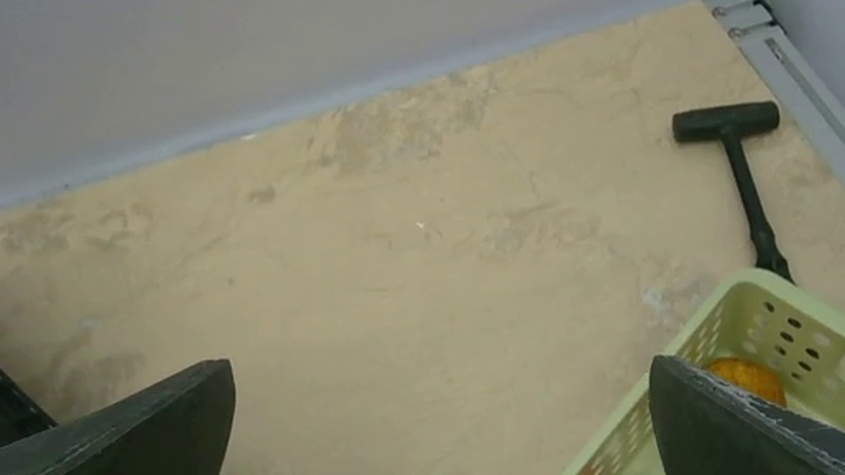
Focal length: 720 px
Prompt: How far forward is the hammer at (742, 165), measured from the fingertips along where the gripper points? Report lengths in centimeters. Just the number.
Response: 29.5

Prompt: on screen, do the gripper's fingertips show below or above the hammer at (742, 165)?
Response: below

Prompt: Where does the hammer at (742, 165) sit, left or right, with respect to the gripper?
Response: right

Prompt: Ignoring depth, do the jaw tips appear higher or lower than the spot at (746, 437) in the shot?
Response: higher

